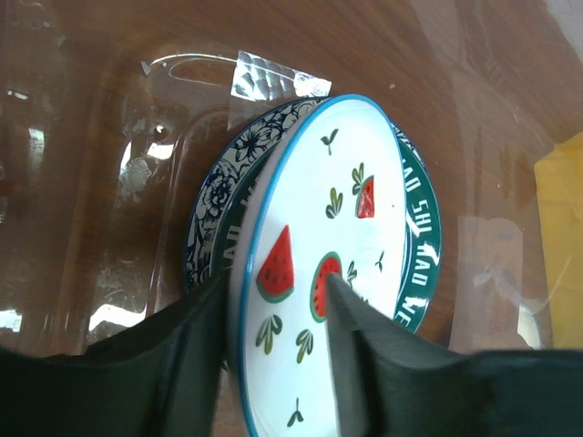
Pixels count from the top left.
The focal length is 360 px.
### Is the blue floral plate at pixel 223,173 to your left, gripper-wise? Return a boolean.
true

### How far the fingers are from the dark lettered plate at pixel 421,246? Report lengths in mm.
That's about 178 millimeters.

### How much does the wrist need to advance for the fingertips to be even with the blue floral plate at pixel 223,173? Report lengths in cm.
Around 7.4 centimeters to go.

